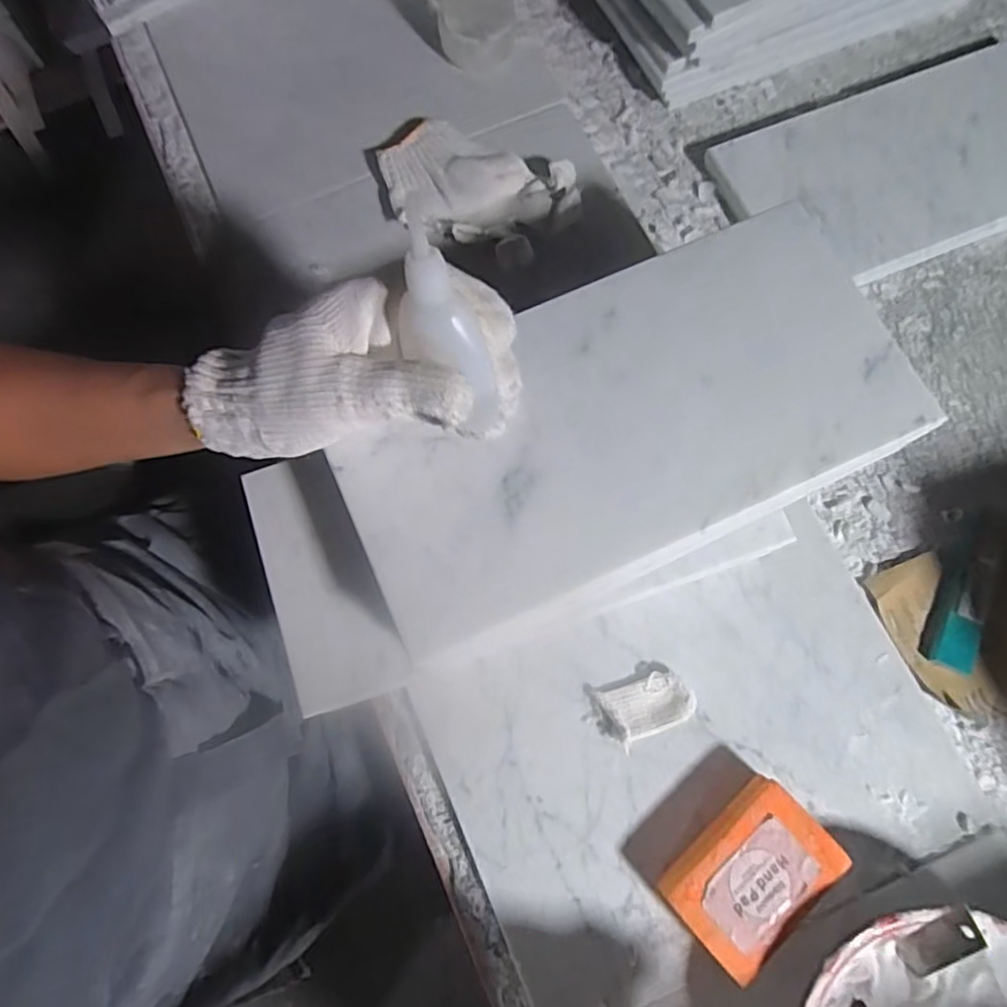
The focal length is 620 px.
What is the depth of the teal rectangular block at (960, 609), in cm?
42.0
